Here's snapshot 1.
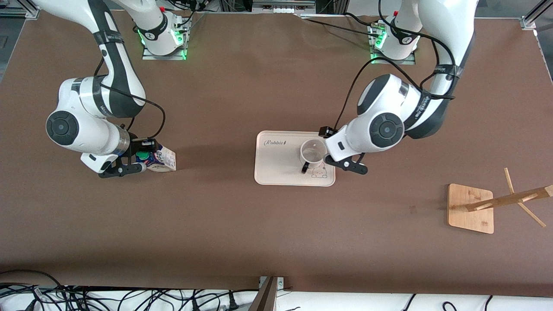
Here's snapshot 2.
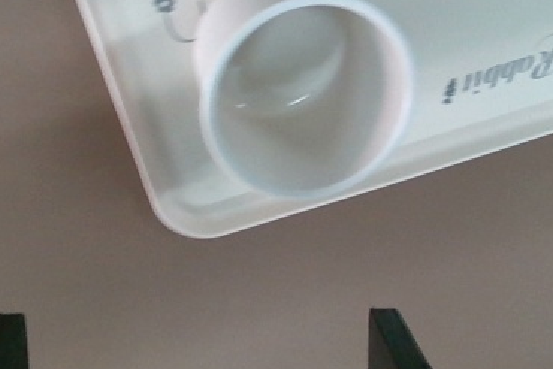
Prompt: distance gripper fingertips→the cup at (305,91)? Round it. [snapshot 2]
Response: 8in

